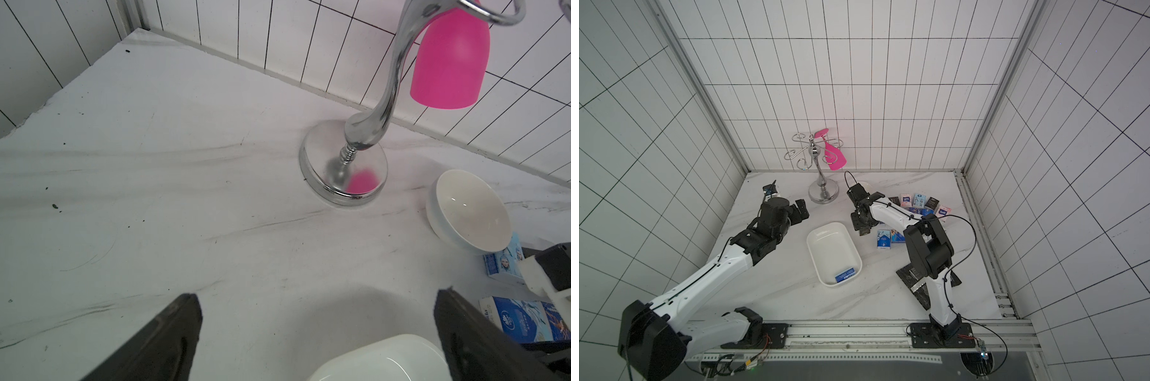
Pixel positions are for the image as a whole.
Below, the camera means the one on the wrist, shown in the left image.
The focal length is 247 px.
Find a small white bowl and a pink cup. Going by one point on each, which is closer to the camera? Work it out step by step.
Small white bowl: pixel (468, 215), depth ~ 39.1 cm
Pink cup: pixel (449, 62), depth ~ 27.0 cm
Depths: 27.0 < 39.1
Answer: pink cup
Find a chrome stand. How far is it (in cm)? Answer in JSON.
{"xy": [344, 169], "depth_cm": 37.9}
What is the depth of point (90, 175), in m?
0.299
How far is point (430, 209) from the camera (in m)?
0.357
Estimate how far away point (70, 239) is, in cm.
26.0
